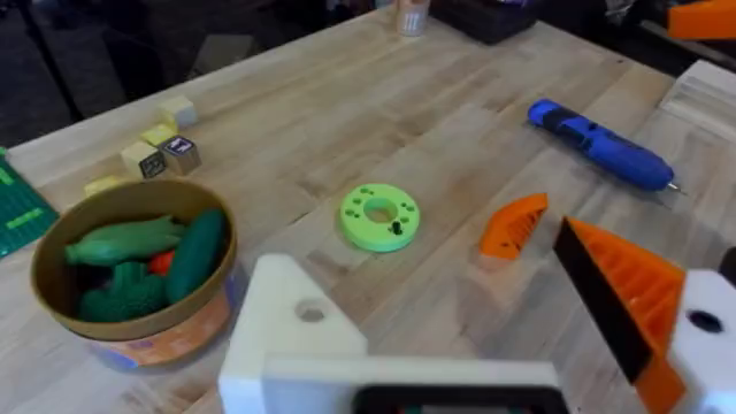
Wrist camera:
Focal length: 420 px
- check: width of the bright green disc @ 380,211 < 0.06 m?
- No.
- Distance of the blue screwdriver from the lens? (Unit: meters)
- 0.546 m.
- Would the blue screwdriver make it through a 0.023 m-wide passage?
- No.
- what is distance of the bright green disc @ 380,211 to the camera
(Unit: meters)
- 0.492 m.
